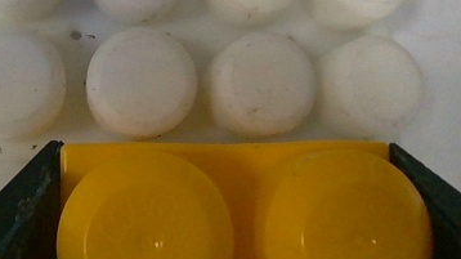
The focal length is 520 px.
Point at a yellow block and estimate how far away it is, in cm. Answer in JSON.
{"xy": [179, 232], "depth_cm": 7.3}
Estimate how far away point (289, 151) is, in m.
0.090
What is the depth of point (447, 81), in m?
0.163
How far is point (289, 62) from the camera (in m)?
0.131
